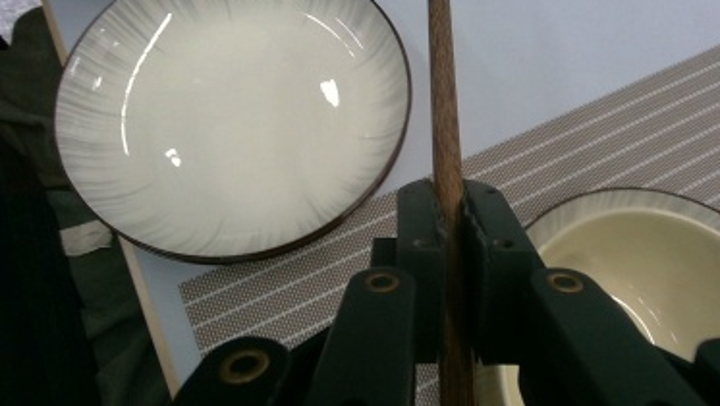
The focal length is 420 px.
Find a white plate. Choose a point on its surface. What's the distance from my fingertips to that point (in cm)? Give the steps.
Where the fingertips would meet: at (441, 215), depth ≈ 11.2 cm
White plate: at (234, 99), depth ≈ 24.7 cm
Ahead = object depth − fingertip depth = 24.7 − 11.2 = 13.5 cm
Right of the fingertips ≈ -11.1 cm
Down from the fingertips ≈ -6.0 cm
Distance = √(ahead² + right² + down²) = √(13.5² + (-11.1)² + (-6.0)²) = 18.5 cm
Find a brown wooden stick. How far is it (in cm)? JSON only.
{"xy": [456, 366], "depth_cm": 8.5}
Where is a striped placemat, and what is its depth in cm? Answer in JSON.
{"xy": [703, 134], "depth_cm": 27.1}
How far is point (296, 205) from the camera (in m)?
0.222
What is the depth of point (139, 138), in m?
0.231
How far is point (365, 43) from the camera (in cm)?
24.9
